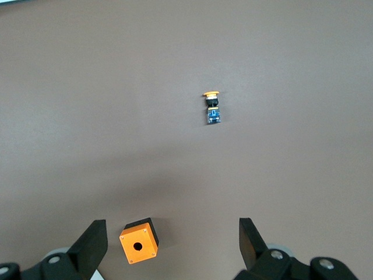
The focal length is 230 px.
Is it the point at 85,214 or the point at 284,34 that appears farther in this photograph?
the point at 85,214

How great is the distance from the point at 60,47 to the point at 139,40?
20.2cm

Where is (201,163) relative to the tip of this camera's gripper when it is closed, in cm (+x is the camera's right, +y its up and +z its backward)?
(4.8, 0.0, -43.1)

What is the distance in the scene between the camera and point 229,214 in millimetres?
610

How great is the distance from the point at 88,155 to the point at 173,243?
1.087 feet

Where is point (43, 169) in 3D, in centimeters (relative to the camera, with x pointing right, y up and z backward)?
(-38.5, -7.6, -59.6)

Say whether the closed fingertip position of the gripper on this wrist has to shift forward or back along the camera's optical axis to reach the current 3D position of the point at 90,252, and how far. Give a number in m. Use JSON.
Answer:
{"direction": "back", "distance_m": 0.039}

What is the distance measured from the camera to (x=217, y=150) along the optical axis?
0.592 metres

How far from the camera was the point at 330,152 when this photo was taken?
59.2cm

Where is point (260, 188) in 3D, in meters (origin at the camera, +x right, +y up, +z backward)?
(0.195, -0.126, -0.602)

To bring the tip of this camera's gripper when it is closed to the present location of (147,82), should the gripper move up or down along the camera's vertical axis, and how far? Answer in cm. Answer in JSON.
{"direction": "up", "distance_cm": 20.8}

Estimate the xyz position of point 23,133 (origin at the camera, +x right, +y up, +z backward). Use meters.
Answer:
(-0.431, 0.020, -0.586)

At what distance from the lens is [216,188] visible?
60.2 cm

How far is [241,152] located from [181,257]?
0.332 metres

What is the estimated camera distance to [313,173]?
598 mm

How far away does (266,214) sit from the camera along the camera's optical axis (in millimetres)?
610

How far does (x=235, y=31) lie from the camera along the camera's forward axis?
560 millimetres

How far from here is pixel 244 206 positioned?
1.993ft

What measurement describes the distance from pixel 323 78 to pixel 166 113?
1.344 feet

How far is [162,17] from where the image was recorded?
1.827 feet

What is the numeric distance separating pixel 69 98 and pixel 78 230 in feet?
1.170

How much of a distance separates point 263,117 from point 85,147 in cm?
46.9

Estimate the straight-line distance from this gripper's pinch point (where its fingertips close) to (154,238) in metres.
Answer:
0.468

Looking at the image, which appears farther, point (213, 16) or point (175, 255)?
point (175, 255)
